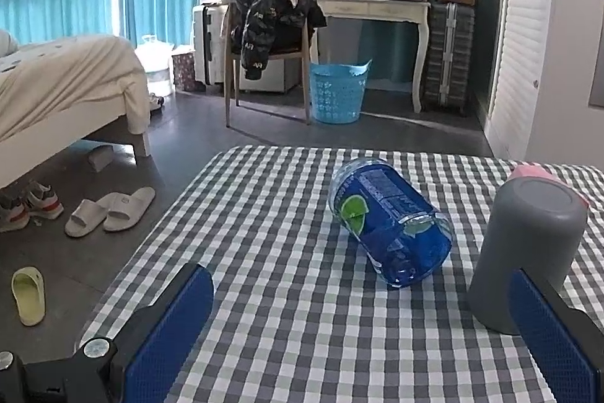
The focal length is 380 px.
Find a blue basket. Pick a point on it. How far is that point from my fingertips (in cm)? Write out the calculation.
Where the fingertips would meet: pixel (358, 262), depth ≈ 13.1 cm
Blue basket: pixel (337, 88), depth ≈ 213.6 cm
Ahead = object depth − fingertip depth = 213.6 − 13.1 = 200.5 cm
Right of the fingertips ≈ -12.4 cm
Down from the fingertips ≈ -45.3 cm
Straight-line distance = √(ahead² + right² + down²) = √(200.5² + (-12.4)² + (-45.3)²) = 205.9 cm
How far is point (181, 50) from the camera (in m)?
2.764
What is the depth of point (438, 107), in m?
2.538
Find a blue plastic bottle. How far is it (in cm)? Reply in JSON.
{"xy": [402, 234], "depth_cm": 27.3}
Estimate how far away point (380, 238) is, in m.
0.286
